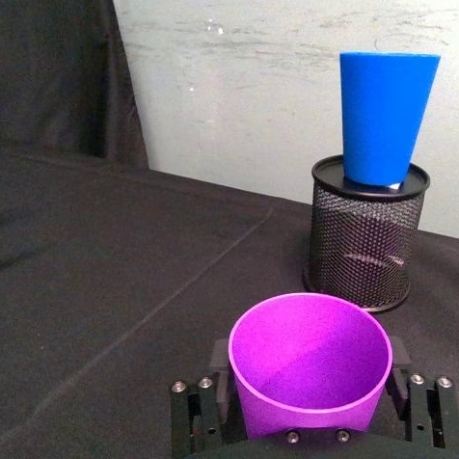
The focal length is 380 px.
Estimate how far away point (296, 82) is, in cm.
68.6
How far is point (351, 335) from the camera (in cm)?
15.4
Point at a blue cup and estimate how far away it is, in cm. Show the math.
Pixel: (384, 87)
Endpoints: (385, 185), (390, 53)
Apparent span = √((390 − 385)² + (185 − 53)²) = 132 px
True span ≈ 8.2 cm
Depth = focal length × true span ÷ apparent span = 380 × 8.2 ÷ 132 = 23.6 cm
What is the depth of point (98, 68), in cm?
79.8
